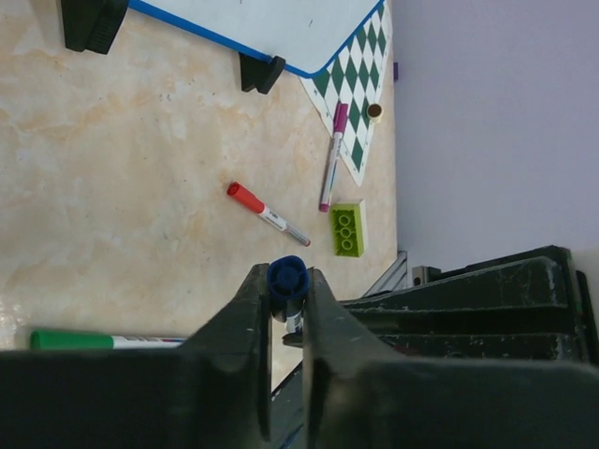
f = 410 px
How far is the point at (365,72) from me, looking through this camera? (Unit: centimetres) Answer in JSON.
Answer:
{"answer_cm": 59}
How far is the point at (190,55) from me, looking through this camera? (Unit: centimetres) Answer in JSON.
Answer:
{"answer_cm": 27}
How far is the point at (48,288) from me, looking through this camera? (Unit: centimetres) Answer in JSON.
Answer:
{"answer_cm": 19}
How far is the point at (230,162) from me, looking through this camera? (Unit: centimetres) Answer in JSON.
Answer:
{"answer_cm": 32}
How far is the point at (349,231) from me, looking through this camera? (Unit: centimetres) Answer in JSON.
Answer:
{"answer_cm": 49}
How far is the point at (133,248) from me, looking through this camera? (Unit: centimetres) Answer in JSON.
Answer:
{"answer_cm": 23}
